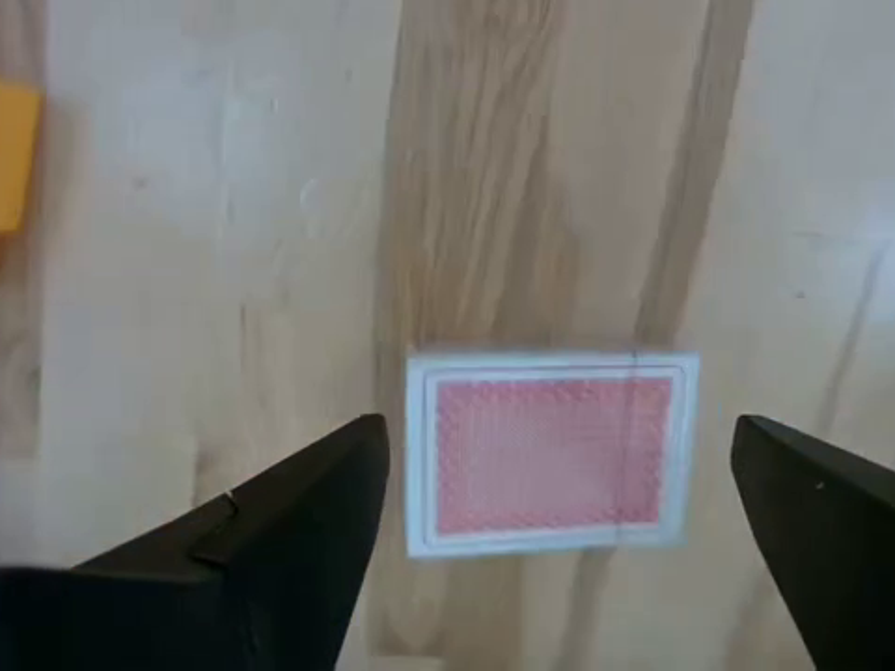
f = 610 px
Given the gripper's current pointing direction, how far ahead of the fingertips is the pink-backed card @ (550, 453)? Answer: 7.6 cm
